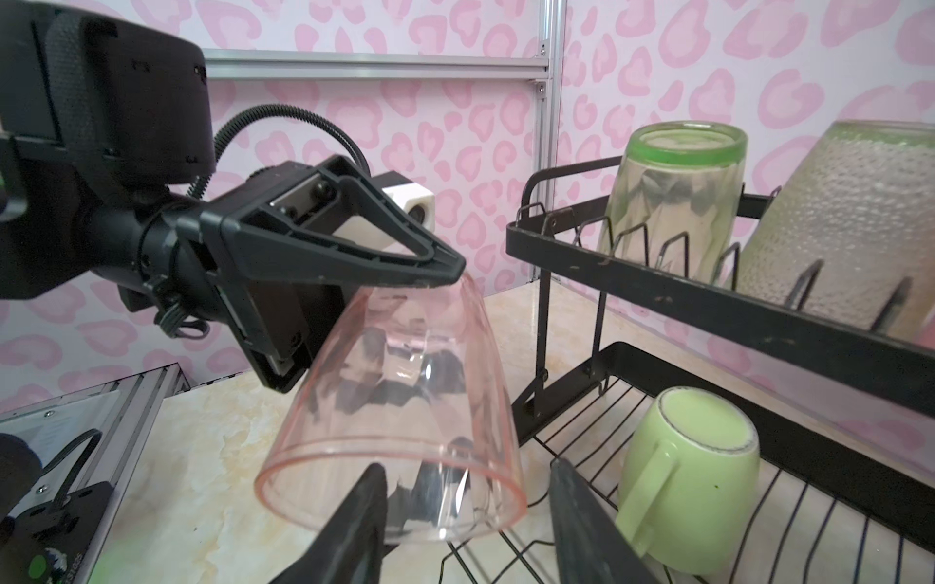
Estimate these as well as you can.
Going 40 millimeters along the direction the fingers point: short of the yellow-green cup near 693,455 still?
Yes

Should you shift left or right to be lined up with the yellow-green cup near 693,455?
right

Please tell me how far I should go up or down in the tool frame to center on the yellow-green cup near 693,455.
92 millimeters down

